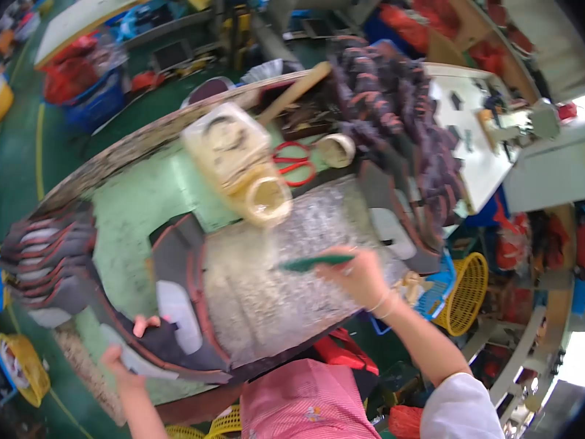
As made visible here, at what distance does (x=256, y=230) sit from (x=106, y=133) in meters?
1.296

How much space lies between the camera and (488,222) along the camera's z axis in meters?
1.569

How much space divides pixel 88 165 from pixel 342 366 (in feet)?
2.986

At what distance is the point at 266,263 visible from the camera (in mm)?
407

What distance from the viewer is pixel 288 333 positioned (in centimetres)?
40.6

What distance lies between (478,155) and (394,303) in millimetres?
833

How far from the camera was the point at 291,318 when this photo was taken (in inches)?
16.16

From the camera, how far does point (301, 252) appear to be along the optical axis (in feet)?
1.411

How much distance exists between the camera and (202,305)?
0.351 meters

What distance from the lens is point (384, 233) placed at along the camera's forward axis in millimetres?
452

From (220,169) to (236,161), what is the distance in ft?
0.085

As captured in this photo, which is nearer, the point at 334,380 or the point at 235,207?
the point at 235,207

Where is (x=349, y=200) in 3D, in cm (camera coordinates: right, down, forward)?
(12.1, -4.0, 46.7)

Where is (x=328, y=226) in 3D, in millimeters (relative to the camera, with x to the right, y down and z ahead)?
(71, 15, 447)

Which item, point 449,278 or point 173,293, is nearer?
point 173,293

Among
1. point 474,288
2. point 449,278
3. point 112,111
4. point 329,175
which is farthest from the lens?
point 474,288

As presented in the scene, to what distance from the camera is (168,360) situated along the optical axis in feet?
0.782

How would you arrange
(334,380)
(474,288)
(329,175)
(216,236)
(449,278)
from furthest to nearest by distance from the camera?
1. (474,288)
2. (449,278)
3. (334,380)
4. (329,175)
5. (216,236)

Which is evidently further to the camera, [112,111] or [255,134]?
[112,111]

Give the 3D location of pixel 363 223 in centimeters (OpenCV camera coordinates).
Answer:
(15.0, 0.8, 46.7)

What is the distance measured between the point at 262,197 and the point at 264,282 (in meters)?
0.154

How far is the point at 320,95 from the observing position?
48.3 cm

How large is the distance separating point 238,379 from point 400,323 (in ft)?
1.129
